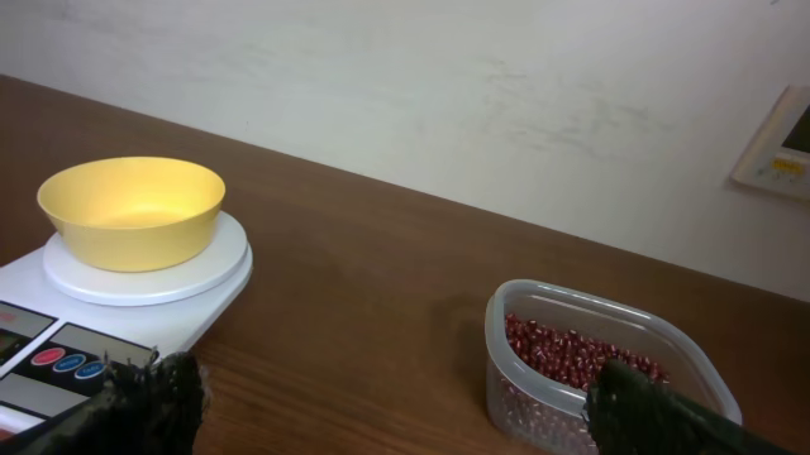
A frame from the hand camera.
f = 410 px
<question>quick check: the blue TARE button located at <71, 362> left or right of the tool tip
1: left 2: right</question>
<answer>1: left</answer>
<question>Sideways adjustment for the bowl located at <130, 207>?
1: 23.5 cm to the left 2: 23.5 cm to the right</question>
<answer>1: 23.5 cm to the left</answer>
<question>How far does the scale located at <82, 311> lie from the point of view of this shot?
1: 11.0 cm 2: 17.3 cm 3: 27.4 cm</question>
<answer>3: 27.4 cm</answer>
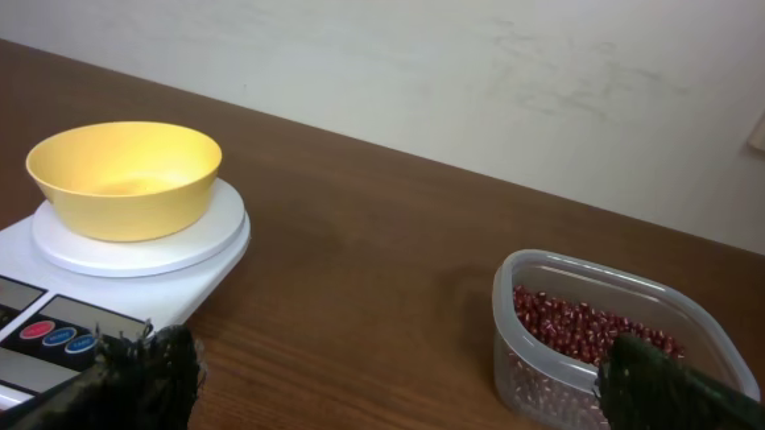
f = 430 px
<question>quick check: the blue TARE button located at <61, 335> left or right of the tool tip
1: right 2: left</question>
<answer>2: left</answer>
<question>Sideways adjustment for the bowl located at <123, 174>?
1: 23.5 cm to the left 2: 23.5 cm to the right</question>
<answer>1: 23.5 cm to the left</answer>
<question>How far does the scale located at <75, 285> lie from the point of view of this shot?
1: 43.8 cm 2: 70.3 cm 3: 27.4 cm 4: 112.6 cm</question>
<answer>3: 27.4 cm</answer>
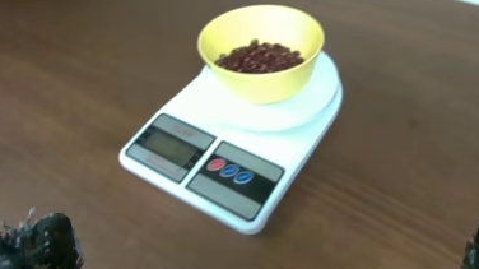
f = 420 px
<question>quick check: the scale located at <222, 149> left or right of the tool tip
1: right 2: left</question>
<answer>2: left</answer>
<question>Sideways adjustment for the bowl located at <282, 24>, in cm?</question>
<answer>0.3 cm to the right</answer>
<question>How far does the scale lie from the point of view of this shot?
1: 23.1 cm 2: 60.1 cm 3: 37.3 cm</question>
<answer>3: 37.3 cm</answer>
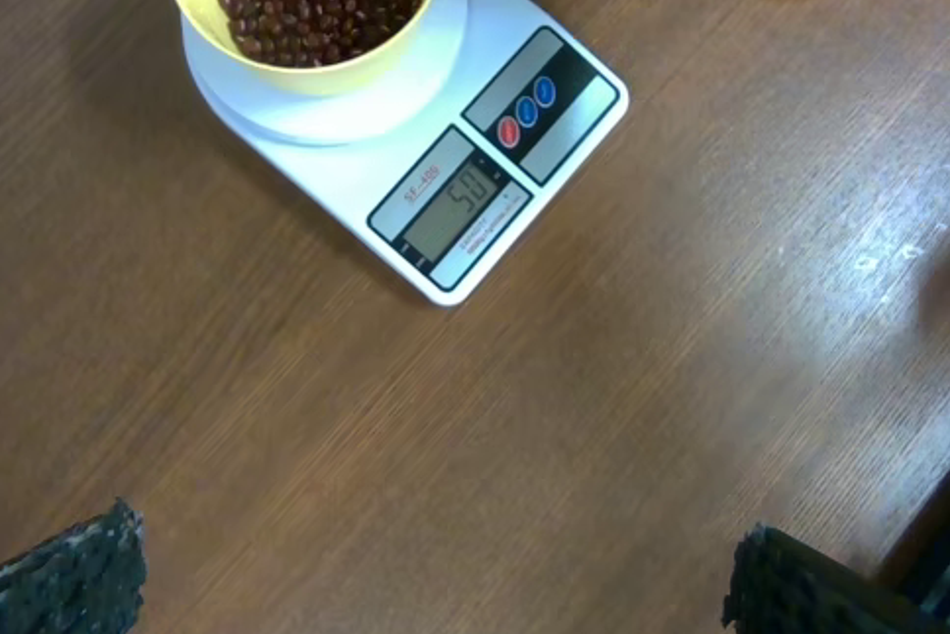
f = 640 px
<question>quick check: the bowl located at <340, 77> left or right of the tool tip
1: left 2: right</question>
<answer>1: left</answer>
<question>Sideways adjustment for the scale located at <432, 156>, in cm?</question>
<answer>0.7 cm to the left</answer>
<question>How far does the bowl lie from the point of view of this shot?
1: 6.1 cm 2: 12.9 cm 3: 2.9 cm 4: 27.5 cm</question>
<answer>4: 27.5 cm</answer>
